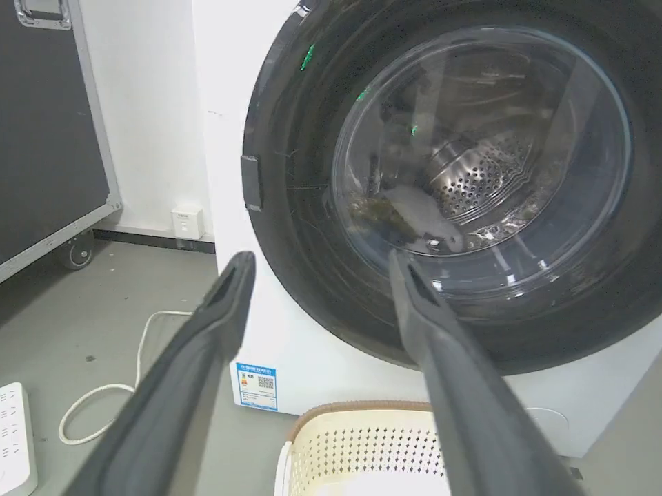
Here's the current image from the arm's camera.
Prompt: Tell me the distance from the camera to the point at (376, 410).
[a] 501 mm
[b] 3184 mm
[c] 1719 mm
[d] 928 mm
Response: [a] 501 mm

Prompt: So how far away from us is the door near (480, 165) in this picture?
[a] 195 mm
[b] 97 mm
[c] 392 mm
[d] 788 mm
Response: [c] 392 mm

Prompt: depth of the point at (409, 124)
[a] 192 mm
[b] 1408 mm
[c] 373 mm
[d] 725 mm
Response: [c] 373 mm

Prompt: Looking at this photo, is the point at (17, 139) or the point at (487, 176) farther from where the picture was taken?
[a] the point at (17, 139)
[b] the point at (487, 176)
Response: [a] the point at (17, 139)

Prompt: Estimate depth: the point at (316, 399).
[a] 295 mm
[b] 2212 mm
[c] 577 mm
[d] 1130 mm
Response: [c] 577 mm

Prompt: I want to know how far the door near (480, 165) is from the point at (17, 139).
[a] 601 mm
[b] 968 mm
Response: [b] 968 mm

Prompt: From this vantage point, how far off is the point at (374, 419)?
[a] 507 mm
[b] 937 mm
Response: [a] 507 mm

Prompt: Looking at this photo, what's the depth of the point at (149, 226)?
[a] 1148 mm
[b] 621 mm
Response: [a] 1148 mm

